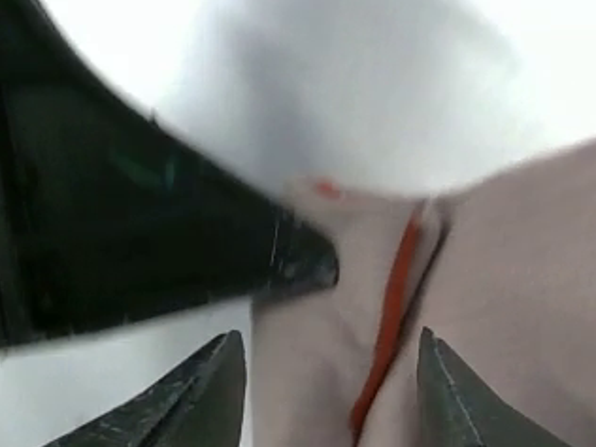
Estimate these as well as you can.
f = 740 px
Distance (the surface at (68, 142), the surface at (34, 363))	17.6 centimetres.
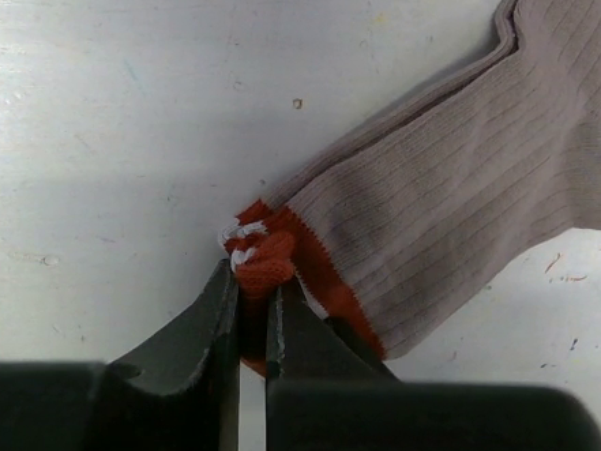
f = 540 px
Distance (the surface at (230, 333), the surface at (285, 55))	7.1 centimetres.
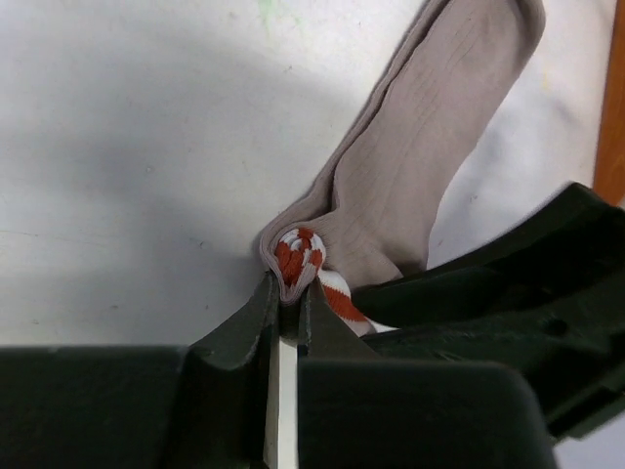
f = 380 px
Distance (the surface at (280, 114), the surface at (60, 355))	12.6 centimetres.
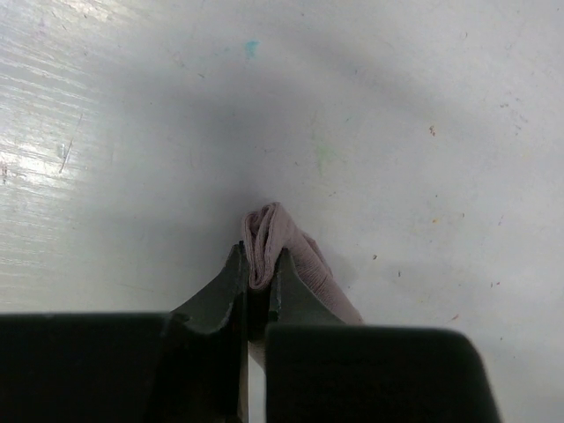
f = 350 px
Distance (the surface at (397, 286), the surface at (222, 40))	17.0 centimetres.
